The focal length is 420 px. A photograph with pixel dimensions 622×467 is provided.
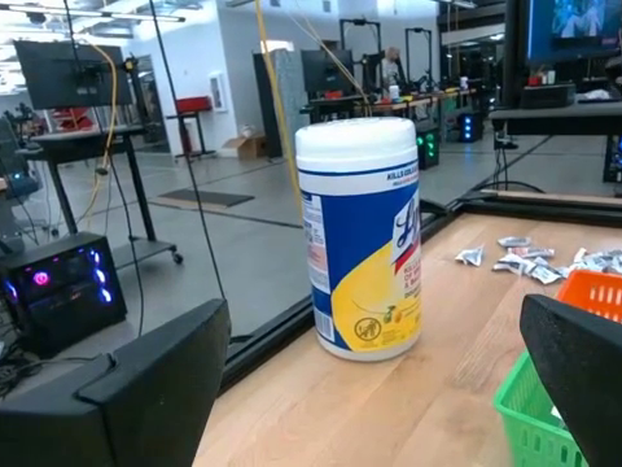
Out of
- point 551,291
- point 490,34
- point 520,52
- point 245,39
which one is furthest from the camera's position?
point 245,39

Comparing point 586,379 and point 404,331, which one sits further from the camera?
point 404,331

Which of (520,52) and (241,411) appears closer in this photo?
(241,411)

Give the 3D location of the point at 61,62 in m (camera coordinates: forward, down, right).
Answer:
(2.185, -0.862, -1.260)

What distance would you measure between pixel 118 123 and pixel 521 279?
2.577 meters

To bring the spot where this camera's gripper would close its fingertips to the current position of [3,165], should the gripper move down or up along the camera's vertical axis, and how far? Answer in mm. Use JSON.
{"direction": "up", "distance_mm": 403}

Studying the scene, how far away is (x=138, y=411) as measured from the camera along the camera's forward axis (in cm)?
6.8

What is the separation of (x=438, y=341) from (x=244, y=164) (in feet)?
17.270

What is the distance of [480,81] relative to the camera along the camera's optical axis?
4.600 m

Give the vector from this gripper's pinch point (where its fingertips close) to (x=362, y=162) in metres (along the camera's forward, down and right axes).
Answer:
(0.200, -0.072, 0.022)

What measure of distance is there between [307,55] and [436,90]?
57.08 inches

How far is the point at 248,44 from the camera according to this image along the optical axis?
545.1cm

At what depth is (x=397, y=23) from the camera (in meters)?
4.855

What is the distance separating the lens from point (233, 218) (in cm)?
357.3

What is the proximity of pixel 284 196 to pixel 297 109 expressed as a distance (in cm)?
110.9

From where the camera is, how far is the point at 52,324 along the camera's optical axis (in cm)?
195.7

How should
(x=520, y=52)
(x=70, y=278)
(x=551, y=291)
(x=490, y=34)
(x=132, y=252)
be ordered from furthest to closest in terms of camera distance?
(x=490, y=34)
(x=132, y=252)
(x=70, y=278)
(x=520, y=52)
(x=551, y=291)

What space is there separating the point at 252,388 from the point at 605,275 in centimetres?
33.8

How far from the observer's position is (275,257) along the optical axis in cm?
267.4

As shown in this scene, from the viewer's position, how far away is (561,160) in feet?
13.190

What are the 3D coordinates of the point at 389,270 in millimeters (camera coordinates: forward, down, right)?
(343, 31, 65)

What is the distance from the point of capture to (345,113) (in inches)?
173.51

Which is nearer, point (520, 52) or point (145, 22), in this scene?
point (520, 52)

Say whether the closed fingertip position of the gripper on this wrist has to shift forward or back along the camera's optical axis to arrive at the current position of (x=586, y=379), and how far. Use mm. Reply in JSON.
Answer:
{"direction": "back", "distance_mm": 30}

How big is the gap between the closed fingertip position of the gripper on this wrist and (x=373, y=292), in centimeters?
24.4

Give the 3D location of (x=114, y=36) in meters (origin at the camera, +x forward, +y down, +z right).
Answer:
(4.597, -2.100, -2.096)

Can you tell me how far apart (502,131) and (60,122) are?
3.405m
